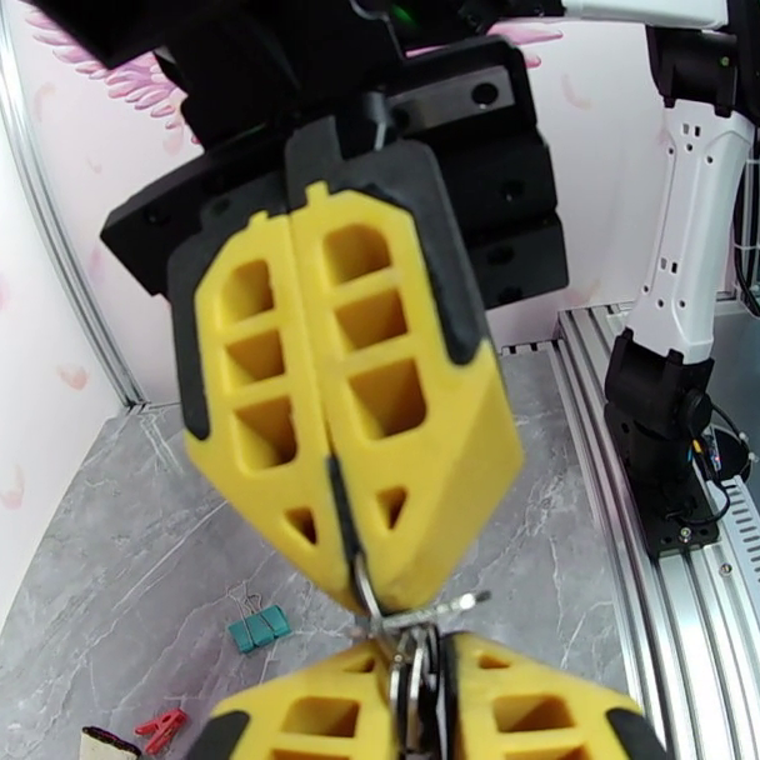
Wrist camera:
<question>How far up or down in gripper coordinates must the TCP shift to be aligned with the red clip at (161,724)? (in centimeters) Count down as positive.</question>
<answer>+31.8</answer>
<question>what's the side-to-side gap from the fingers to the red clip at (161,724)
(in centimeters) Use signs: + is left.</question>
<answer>+23.2</answer>
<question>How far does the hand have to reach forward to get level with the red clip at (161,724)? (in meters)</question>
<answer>0.103</answer>
